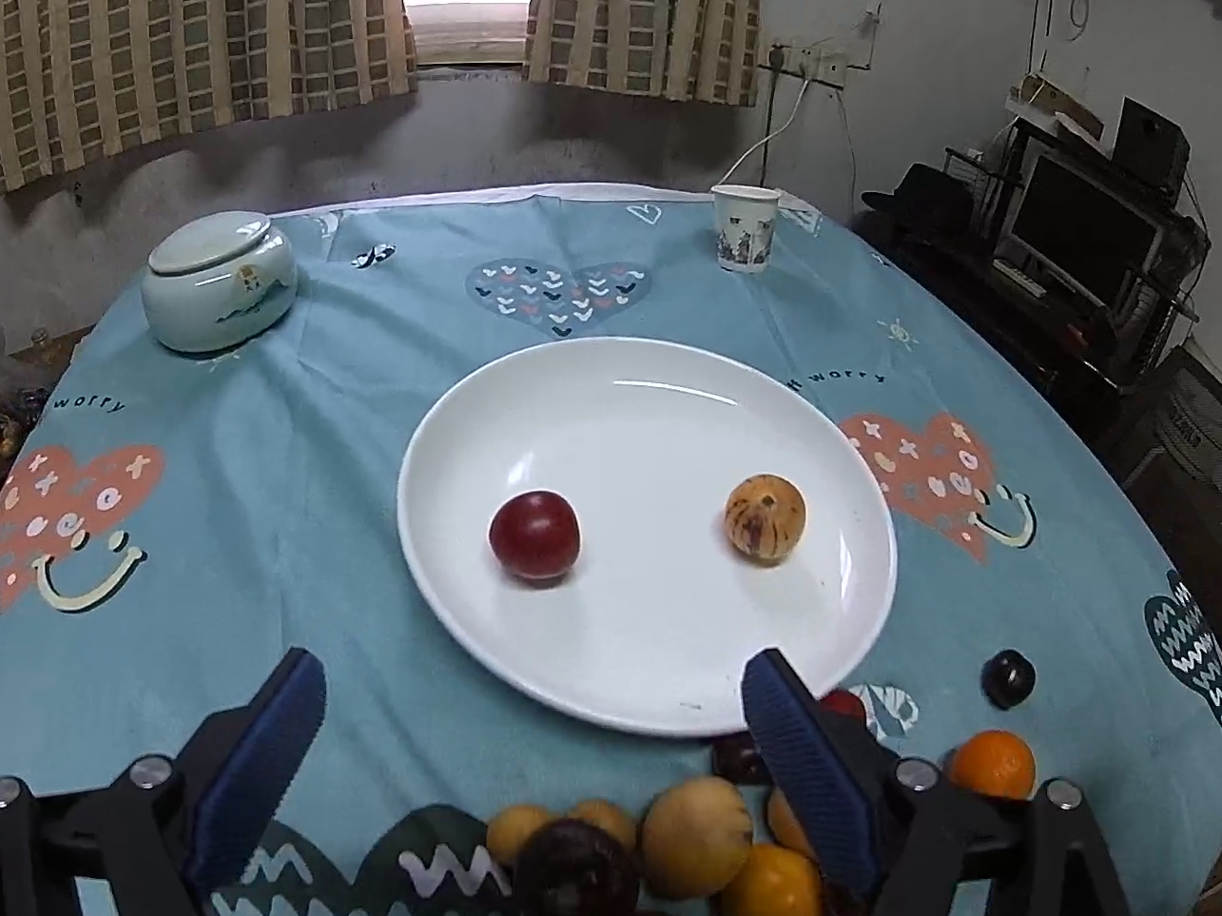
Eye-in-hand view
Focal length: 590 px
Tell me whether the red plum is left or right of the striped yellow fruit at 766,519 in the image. left
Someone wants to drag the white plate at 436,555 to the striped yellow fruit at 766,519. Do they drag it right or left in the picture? right
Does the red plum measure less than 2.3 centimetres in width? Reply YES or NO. NO
